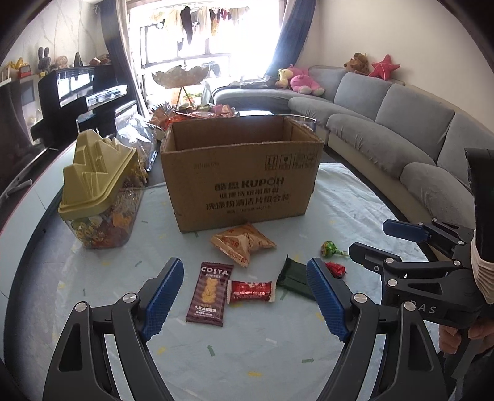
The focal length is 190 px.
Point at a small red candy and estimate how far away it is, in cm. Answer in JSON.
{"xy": [251, 291], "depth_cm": 21.8}
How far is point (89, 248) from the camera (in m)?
0.266
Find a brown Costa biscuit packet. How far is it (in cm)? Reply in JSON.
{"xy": [210, 295], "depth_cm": 22.2}
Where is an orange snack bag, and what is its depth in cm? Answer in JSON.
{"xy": [244, 244], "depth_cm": 25.6}
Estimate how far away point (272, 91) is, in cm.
172.4
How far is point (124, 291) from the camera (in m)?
0.220
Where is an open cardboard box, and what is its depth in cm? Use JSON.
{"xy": [244, 173], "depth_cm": 25.4}
